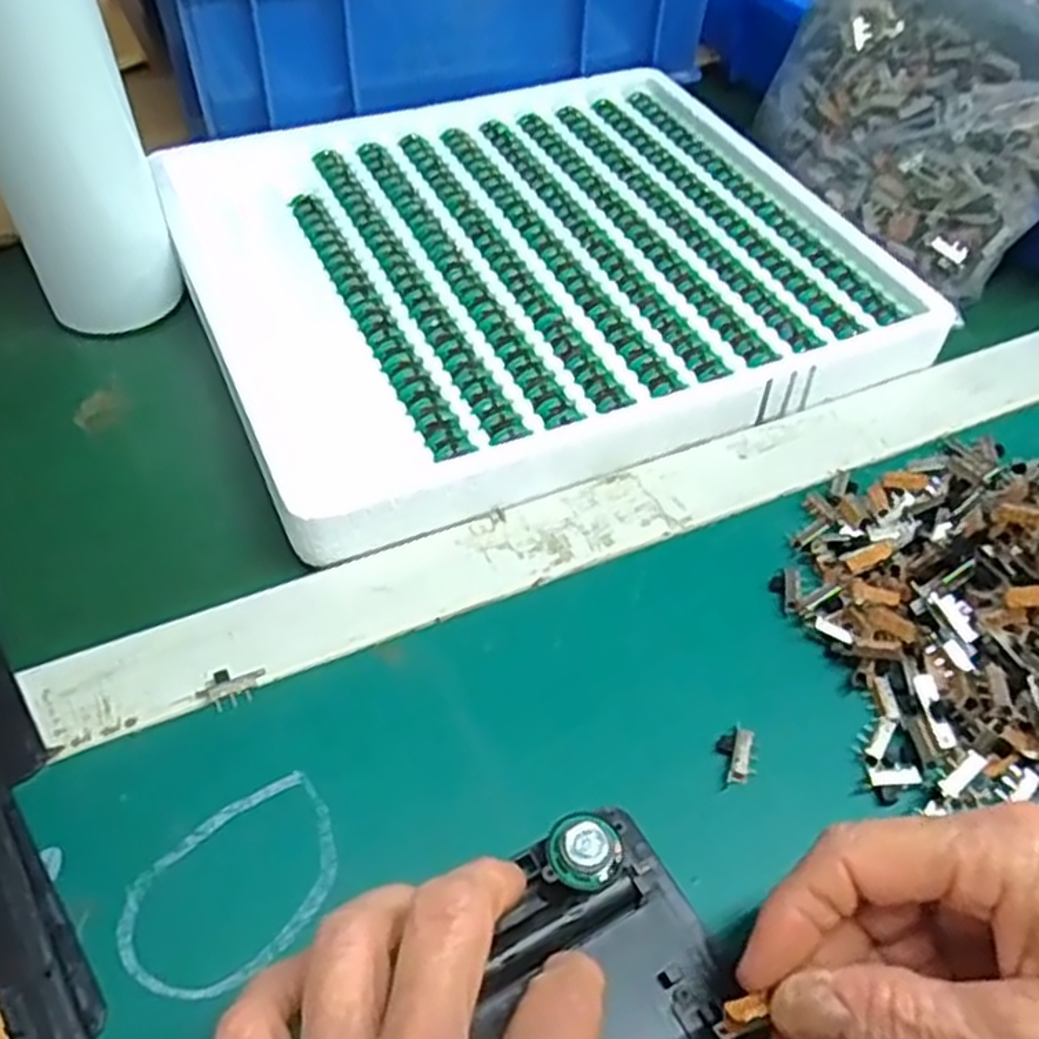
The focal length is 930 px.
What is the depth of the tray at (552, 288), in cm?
47.3
